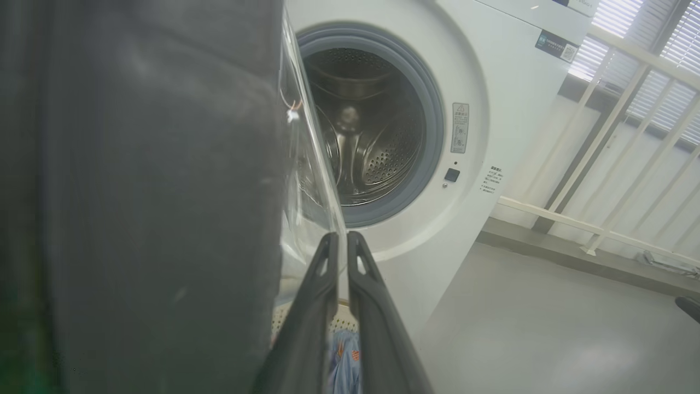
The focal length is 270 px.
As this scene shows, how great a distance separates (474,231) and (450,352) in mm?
409

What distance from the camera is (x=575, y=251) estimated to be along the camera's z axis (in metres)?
1.516

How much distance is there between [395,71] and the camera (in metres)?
0.423

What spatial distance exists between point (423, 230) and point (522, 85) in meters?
0.292

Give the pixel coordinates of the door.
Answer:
[316,126]

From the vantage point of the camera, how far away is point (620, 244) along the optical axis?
5.140 ft

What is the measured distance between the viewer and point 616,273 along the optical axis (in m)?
1.453

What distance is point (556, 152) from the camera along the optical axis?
1.374 m

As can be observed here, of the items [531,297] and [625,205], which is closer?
[531,297]

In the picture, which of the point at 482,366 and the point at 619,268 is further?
the point at 619,268

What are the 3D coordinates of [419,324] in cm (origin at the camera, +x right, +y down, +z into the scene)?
(16.2, 26.8, 62.8)

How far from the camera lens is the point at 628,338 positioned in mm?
1009

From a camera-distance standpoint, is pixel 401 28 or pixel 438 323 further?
pixel 438 323

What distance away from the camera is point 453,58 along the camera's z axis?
40.9cm

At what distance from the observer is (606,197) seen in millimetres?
1507

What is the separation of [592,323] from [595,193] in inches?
32.87

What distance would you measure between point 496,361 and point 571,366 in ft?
0.943

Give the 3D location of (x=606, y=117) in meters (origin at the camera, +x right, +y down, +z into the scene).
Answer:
(1.297, -0.467, 1.304)
